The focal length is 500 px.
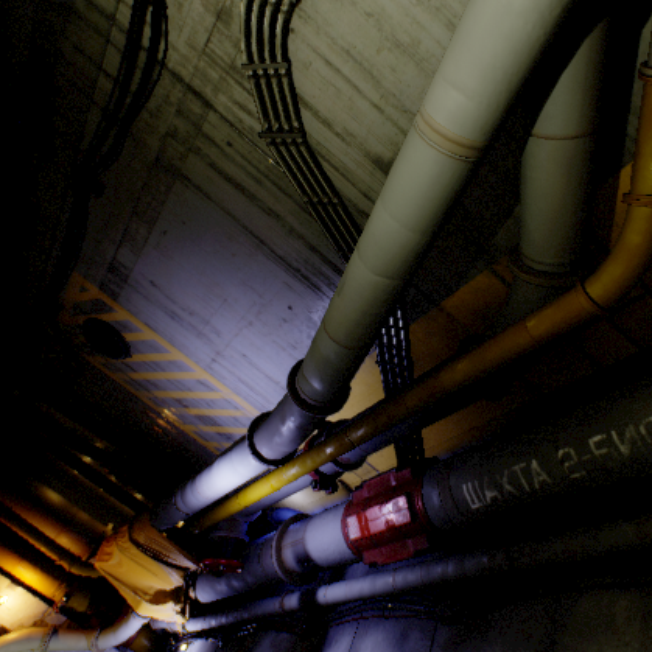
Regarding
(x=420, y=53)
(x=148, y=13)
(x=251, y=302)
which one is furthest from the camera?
(x=251, y=302)

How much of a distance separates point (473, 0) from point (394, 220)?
1.34 meters

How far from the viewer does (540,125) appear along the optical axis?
282cm

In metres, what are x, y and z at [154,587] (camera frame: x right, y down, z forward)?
(-3.36, 5.18, 11.39)

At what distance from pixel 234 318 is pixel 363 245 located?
3530 mm

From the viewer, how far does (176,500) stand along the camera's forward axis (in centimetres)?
832

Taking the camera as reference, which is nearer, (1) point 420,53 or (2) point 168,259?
(1) point 420,53

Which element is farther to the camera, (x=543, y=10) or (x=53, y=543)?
(x=53, y=543)

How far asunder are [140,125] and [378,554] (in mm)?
5463

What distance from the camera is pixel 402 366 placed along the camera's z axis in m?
5.78

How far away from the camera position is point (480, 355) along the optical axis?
12.7ft

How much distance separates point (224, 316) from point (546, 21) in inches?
212

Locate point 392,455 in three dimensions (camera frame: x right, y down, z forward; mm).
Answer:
(979, 1780, 7245)

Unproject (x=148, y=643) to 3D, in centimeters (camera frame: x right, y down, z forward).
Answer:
(-382, 693, 1269)

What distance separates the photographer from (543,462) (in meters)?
4.18

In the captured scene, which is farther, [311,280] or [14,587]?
[14,587]

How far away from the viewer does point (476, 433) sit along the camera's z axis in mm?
6126

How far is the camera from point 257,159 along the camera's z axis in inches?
191

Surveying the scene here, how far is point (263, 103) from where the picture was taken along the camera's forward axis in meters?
4.33

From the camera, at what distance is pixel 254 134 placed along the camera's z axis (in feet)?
15.3

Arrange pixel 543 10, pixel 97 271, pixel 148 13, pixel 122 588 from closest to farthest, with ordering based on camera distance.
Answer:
pixel 543 10, pixel 148 13, pixel 97 271, pixel 122 588

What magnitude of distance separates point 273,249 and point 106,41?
2.52 meters

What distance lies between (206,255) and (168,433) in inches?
189
